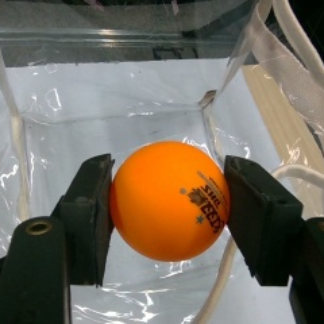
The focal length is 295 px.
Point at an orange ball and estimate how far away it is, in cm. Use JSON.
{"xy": [169, 200], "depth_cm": 8.3}
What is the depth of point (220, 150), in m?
0.378
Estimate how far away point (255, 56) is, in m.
0.243
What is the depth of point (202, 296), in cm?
30.2
